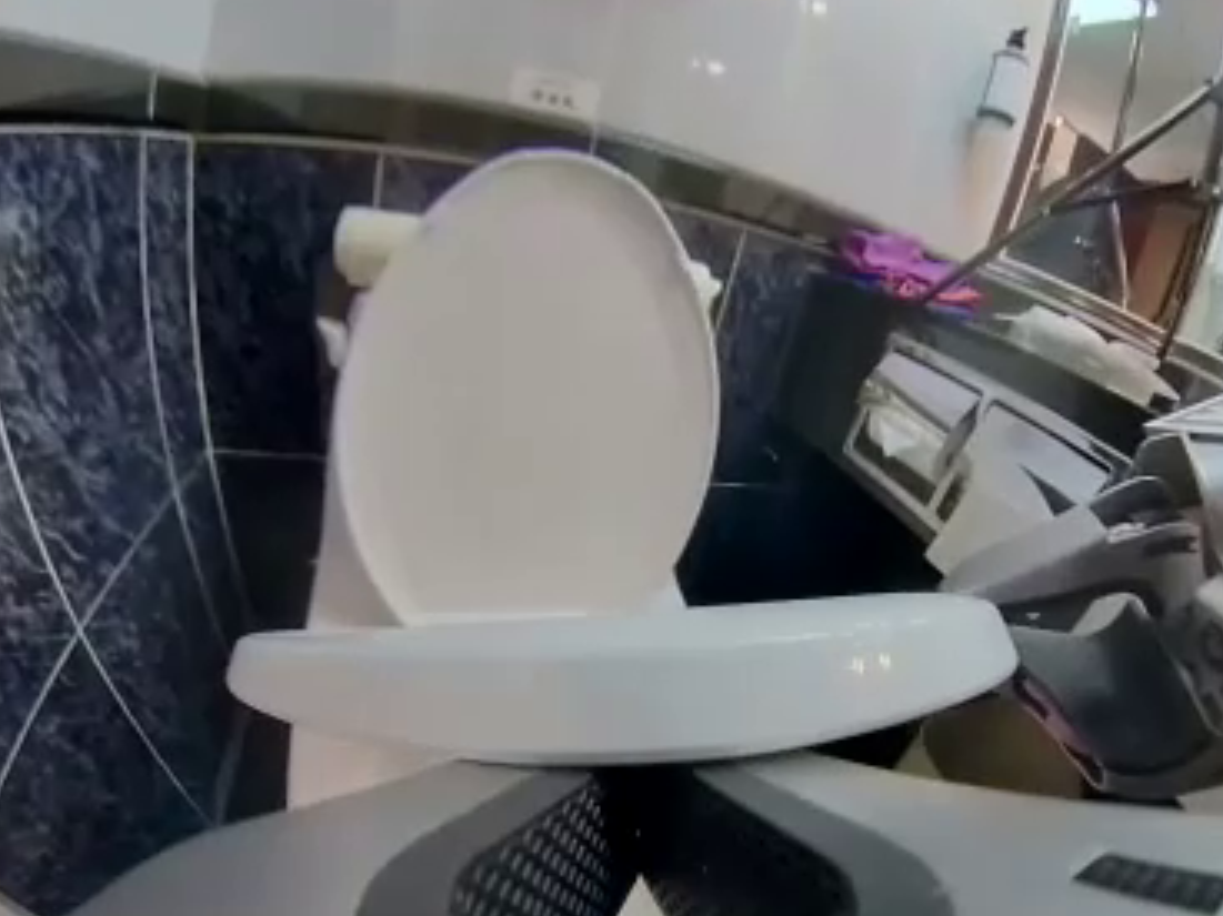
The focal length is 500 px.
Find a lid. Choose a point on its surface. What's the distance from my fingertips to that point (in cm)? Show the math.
Where the fingertips would meet: at (663, 703), depth ≈ 11.0 cm
Lid: at (531, 394), depth ≈ 44.6 cm
Forward = object depth − fingertip depth = 44.6 − 11.0 = 33.6 cm
Right of the fingertips ≈ -9.6 cm
Down from the fingertips ≈ -12.3 cm
Total distance = √(forward² + right² + down²) = √(33.6² + (-9.6)² + (-12.3)²) = 37.0 cm
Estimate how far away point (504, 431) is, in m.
0.448
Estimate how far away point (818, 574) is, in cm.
104.7
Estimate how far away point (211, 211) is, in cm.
45.0
